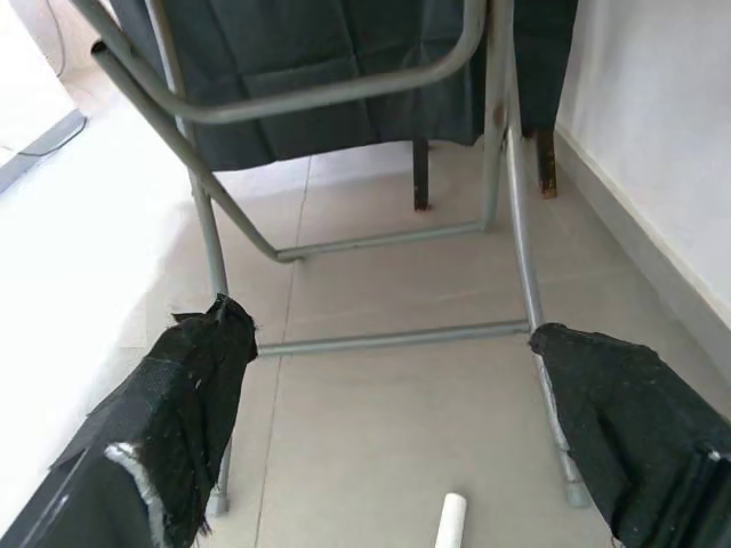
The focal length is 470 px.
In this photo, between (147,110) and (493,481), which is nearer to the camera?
(147,110)

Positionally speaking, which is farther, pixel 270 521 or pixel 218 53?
pixel 218 53

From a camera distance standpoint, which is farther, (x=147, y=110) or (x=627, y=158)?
(x=627, y=158)

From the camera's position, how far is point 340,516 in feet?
2.039

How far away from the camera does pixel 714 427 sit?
62 mm

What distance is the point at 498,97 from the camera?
549mm

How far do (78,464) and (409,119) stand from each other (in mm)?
943

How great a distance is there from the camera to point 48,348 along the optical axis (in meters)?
0.937

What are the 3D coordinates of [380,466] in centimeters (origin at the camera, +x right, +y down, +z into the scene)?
(1.8, 27.7, 66.3)

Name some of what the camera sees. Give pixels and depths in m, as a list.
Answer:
- white leg (451, 520): 0.559 m

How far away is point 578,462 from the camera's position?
0.085m

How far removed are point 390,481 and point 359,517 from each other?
0.205ft

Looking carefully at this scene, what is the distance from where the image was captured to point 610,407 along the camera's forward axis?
75mm

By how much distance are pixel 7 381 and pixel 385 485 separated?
0.766 m

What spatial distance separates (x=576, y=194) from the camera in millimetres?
1039

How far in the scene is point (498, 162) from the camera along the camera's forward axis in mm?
634

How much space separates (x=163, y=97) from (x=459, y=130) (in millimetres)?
580

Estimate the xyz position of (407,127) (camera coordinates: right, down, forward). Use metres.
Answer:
(0.079, -0.301, 0.952)
